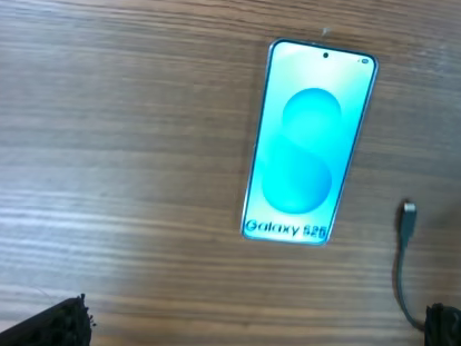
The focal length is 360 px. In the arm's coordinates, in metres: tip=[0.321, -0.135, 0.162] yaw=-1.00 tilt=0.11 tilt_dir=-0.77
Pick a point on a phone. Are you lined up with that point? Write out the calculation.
Phone: at (321, 79)
Where the gripper would land: (238, 138)
Error right in the picture ≈ 0.053 m
Error up in the picture ≈ 0.041 m
Picture right, in the arm's axes = (cos(yaw), sin(yaw)) = (cos(-1.00), sin(-1.00)) = (0.540, -0.841)
Picture up, in the arm's axes = (-sin(yaw), cos(yaw)) = (0.841, 0.540)
Move = error right × picture right + error up × picture up = 0.053 × (0.540, -0.841) + 0.041 × (0.841, 0.540) = (0.063, -0.022) m
Goal = tip + move = (0.321, -0.135) + (0.063, -0.022) = (0.384, -0.157) m
Distance to move = √(0.063² + (-0.022)²) = 0.067 m
Lined up (within 0.02 m)? 0.067 ≥ 0.02, so no
